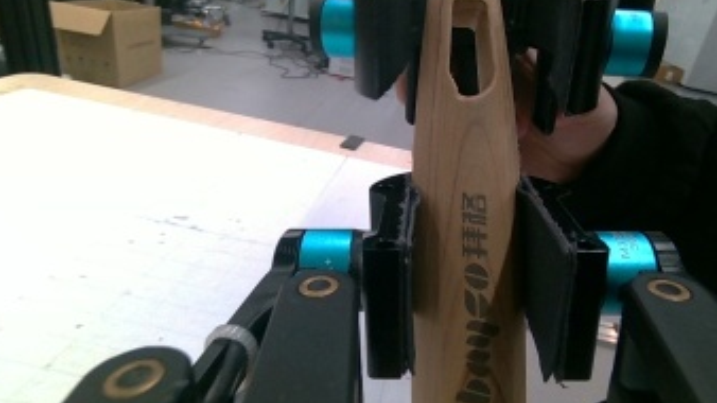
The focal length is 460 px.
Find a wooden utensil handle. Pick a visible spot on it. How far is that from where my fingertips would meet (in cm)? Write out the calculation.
Where the fingertips would meet: pixel (459, 223), depth ≈ 11.4 cm
Wooden utensil handle: pixel (467, 289), depth ≈ 8.3 cm
Ahead = object depth − fingertip depth = 8.3 − 11.4 = -3.1 cm
Right of the fingertips ≈ -0.1 cm
Down from the fingertips ≈ 1.0 cm
Distance = √(ahead² + right² + down²) = √((-3.1)² + (-0.1)² + 1.0²) = 3.3 cm
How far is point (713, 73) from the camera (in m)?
3.714
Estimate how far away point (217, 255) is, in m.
0.331
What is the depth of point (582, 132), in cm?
22.7
